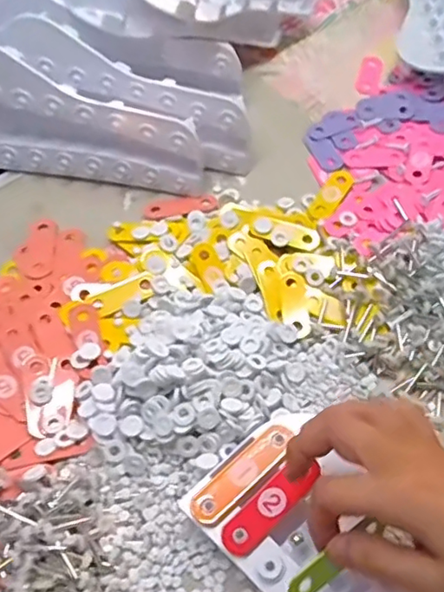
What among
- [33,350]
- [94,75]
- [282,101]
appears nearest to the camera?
[33,350]

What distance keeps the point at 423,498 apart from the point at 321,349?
198 mm

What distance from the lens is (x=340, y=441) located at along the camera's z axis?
0.31m

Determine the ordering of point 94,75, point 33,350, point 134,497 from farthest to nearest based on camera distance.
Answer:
point 94,75, point 33,350, point 134,497

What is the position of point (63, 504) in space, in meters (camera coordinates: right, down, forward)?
(-0.108, 0.144, 0.390)

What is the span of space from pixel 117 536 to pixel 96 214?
0.971 feet

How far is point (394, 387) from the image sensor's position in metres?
0.44

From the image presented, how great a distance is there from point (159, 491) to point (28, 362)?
5.86 inches

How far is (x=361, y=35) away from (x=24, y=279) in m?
0.47

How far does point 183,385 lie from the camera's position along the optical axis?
420 millimetres

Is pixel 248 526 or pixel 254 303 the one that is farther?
pixel 254 303

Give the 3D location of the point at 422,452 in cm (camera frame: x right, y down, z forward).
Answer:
(11.2, 8.7, 30.2)

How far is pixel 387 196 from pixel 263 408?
0.804ft

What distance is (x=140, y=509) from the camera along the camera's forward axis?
0.40 metres

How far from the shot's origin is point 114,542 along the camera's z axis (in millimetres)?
390

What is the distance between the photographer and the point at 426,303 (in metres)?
0.47

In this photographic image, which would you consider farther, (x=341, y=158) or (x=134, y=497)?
(x=341, y=158)

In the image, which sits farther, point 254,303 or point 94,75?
point 94,75

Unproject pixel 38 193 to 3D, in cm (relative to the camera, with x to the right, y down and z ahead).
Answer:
(-17.4, -9.6, 57.6)

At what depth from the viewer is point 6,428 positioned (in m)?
0.43

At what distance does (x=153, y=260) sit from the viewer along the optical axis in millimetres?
503

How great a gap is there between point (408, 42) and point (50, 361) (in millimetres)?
482

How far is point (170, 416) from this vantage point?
16.08 inches
